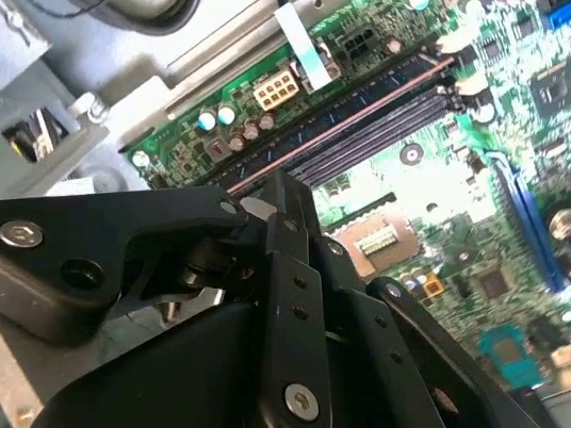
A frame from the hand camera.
Give the depth of the point at x=486, y=158 relative to the camera.
Options: 22 centimetres | 34 centimetres | 14 centimetres
22 centimetres
Compare the depth of the point at x=102, y=164 and the point at x=372, y=392; which is closer to the camera?
Options: the point at x=102, y=164 | the point at x=372, y=392
the point at x=372, y=392
quick q: the point at x=275, y=273 farther from cam than the point at x=518, y=64?
Options: Yes | No
No
